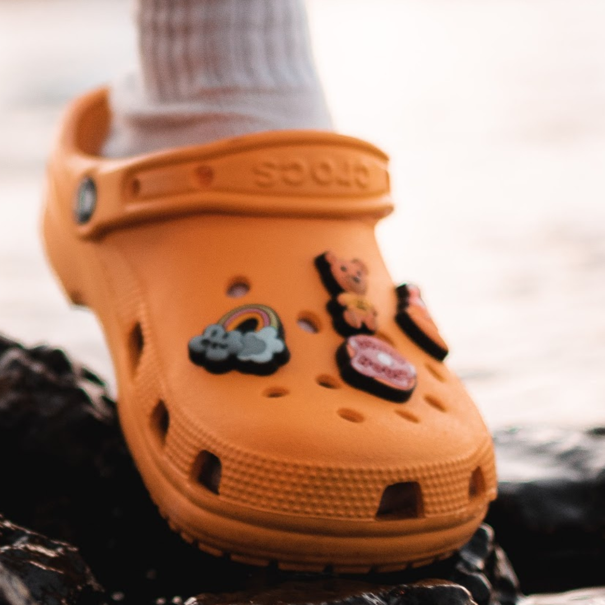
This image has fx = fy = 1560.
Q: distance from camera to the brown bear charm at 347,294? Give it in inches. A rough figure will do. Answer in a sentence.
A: The distance between the lens and the brown bear charm at 347,294 is 19 inches.
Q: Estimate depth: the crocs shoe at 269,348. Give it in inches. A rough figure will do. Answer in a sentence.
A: The crocs shoe at 269,348 is at a depth of 18 inches.
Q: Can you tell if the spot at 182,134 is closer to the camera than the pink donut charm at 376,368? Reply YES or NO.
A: NO.
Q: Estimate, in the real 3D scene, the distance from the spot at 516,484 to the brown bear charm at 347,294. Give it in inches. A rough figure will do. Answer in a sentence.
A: The estimated distance from the brown bear charm at 347,294 to the spot at 516,484 is 3 inches.
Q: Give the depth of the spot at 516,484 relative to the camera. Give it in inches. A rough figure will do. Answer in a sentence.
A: The spot at 516,484 has a depth from the camera of 20 inches.
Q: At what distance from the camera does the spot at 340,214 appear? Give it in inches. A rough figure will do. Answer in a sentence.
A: From the lens, the spot at 340,214 is about 19 inches away.
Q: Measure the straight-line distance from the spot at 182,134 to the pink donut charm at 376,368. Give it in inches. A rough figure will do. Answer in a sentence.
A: The segment joining the spot at 182,134 and the pink donut charm at 376,368 has a length of 5 inches.
